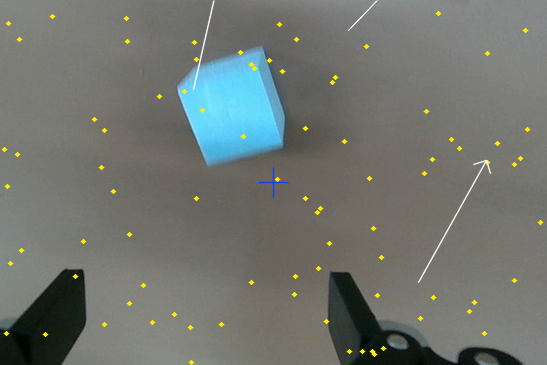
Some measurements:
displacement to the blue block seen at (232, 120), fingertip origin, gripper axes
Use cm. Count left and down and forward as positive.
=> [-0.8, -5.3, 12.9]
